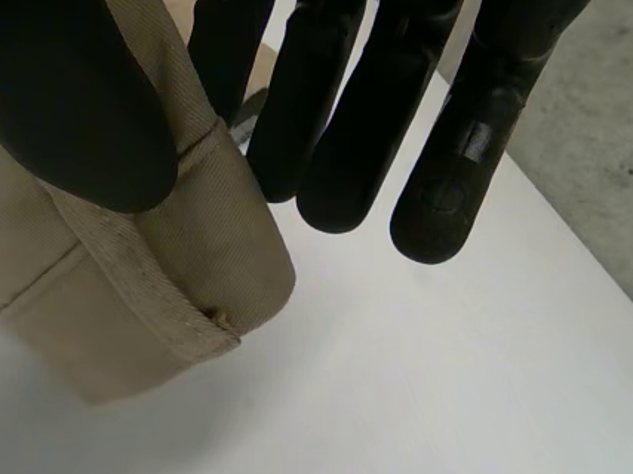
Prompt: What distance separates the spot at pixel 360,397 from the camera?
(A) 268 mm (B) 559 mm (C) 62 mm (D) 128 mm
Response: A

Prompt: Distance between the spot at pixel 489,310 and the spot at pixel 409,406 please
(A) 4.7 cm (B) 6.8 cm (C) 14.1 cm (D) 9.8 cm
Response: C

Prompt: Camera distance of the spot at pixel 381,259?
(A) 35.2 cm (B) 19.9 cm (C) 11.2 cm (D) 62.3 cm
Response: A

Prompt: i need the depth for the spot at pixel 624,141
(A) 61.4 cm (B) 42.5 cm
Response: A

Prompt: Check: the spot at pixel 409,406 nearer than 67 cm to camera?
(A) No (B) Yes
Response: B

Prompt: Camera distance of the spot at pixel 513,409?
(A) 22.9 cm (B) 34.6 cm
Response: B

